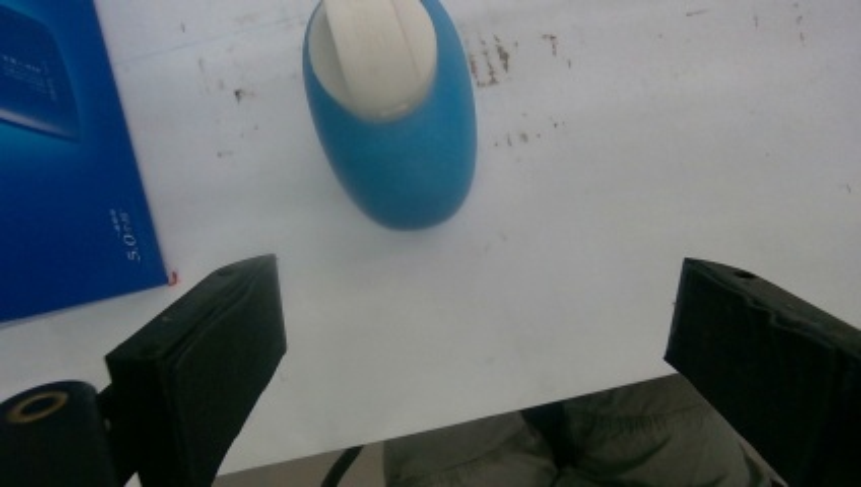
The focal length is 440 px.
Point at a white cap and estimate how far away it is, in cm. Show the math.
Pixel: (372, 35)
Endpoints: (311, 60), (435, 60)
Span in pixels = 435 - 311 = 124 px
Real span ~ 3.2 cm
Distance = focal length * real span / span in pixels = 440 * 3.2 / 124 = 11.4 cm
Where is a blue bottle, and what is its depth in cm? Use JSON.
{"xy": [384, 59], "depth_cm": 11.0}
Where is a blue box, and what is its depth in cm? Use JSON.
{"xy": [80, 246], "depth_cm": 23.7}
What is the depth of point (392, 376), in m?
0.309
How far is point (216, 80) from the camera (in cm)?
29.8
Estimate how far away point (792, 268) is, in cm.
30.0
